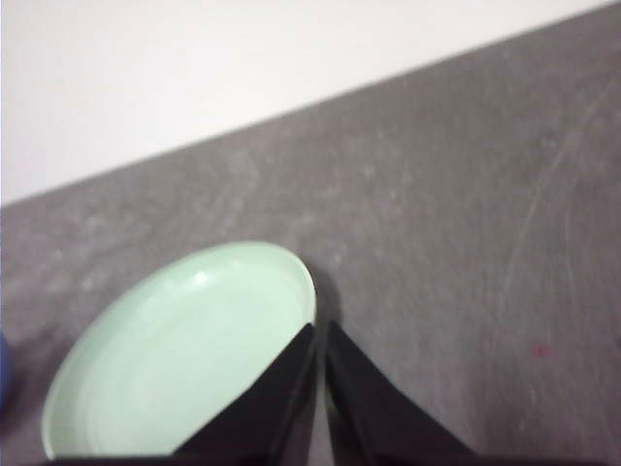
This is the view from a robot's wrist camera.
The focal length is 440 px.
[INFO] end effector tip to the green plate at pixel column 184, row 349 distance (mm): 239
[INFO] pre-approach end effector alignment for the blue bowl at pixel column 3, row 374 (mm; count left and up as positive): +245, -154
[INFO] the blue bowl at pixel column 3, row 374 depth from viewpoint (mm): 339
